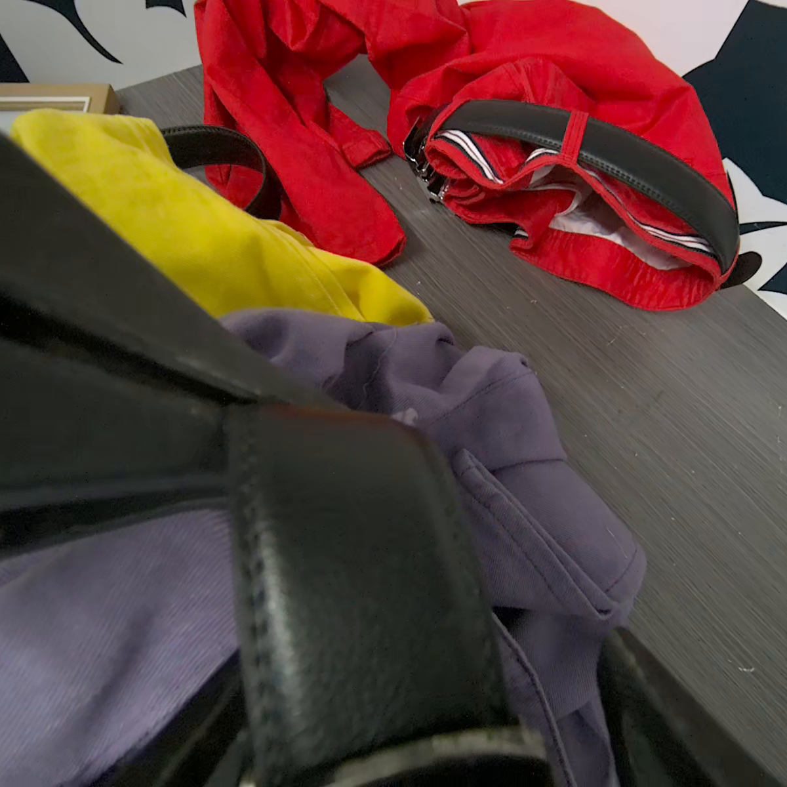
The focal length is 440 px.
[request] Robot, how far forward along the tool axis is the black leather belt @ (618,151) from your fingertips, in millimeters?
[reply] 293 mm
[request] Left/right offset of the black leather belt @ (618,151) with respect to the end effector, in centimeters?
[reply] Right 11.8 cm
